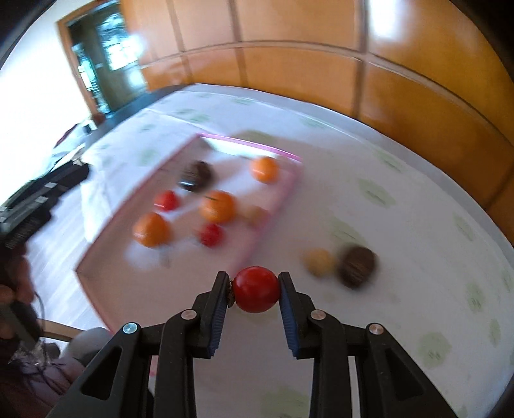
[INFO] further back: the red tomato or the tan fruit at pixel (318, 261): The tan fruit
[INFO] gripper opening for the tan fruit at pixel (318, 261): 3.0 cm
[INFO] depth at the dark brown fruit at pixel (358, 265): 16.2 cm
